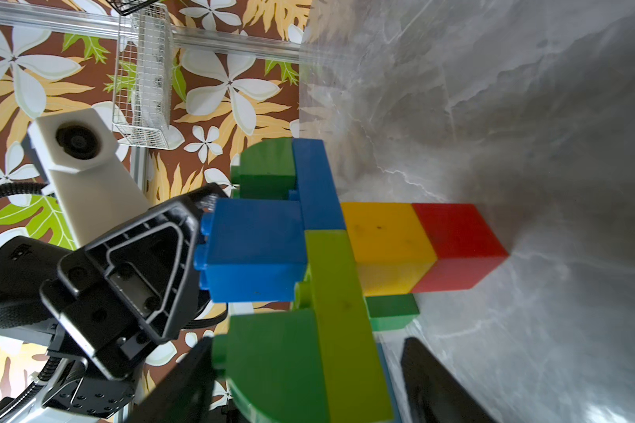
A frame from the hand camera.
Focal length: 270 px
Prompt: If you packed items into a bag while scanning the picture left to right, would the lego located at column 470, row 252 go in after the blue brick located at column 316, row 188?
Response: Yes

Prompt: If we keep only the pixel columns to the left of the blue brick located at column 316, row 188's center, is the lego located at column 470, row 252's center kept?
Response: No

